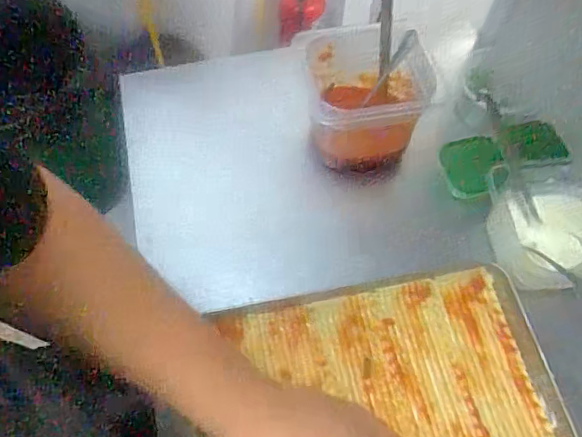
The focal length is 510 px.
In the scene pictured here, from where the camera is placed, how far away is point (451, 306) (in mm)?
610

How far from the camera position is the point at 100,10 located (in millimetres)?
1189

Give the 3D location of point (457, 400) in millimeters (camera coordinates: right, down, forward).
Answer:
(186, 203, 565)

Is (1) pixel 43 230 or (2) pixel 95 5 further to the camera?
(2) pixel 95 5

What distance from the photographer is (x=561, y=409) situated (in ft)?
1.82

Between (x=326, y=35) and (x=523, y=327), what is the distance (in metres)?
0.43

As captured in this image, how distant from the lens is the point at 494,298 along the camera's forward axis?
611 millimetres

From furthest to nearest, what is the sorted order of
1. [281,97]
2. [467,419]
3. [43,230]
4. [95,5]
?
[95,5], [281,97], [467,419], [43,230]

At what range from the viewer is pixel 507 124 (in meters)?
0.72

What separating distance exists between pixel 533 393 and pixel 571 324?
90 millimetres

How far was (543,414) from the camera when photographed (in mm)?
555

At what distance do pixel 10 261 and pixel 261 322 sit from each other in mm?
338

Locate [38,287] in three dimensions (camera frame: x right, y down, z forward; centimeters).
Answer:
(-15.3, 4.2, 30.6)

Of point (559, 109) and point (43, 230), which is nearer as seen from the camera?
point (43, 230)

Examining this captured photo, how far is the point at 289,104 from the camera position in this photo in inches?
28.97

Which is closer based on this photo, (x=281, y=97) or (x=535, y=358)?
(x=535, y=358)

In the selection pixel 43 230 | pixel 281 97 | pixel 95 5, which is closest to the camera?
pixel 43 230

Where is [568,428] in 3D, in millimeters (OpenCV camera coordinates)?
(300, 227, 546)

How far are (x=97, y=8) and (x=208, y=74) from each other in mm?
621

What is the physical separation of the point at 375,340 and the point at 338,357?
0.158ft

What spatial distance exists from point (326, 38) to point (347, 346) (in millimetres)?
384

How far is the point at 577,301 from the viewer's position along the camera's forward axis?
57.8 centimetres

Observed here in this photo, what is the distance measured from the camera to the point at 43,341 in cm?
30.4
